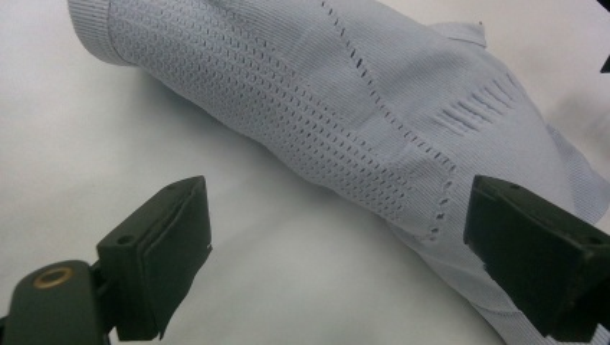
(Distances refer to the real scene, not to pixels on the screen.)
direct distance point (538, 243)–point (158, 107): 17 cm
point (158, 107) depth: 16 cm
depth reading for point (446, 101): 13 cm
deeper object, point (543, 63) vs point (479, 109): point (543, 63)
